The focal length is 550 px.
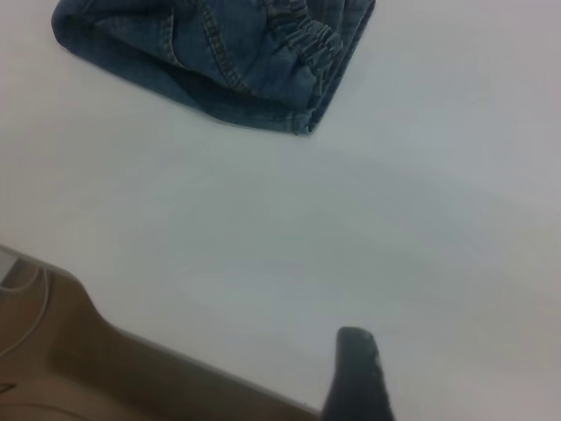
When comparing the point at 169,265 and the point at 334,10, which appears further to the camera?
the point at 334,10

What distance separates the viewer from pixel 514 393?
1.270 ft

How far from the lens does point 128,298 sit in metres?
0.42

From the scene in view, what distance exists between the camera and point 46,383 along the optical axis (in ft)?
4.12

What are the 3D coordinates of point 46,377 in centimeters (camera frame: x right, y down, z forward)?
(-52.8, 37.9, 126.2)

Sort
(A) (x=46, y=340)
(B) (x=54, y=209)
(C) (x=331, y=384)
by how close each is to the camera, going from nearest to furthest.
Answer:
(C) (x=331, y=384) → (B) (x=54, y=209) → (A) (x=46, y=340)

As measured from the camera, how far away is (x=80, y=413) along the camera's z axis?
4.003 feet

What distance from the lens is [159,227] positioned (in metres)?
0.45

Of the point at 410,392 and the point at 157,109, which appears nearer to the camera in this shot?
the point at 410,392

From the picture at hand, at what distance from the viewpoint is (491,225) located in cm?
44.9

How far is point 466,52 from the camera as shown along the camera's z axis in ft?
1.77

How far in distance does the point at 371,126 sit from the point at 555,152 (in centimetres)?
15.8

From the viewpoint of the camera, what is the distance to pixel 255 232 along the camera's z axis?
446 mm

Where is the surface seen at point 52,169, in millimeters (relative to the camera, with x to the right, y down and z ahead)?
(-195, -35, 478)

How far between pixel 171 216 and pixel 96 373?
94.4 cm

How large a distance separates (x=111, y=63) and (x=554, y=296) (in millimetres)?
427

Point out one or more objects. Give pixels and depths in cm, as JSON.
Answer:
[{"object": "pants", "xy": [222, 52], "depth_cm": 47.4}]

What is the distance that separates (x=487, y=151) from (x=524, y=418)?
22.0cm
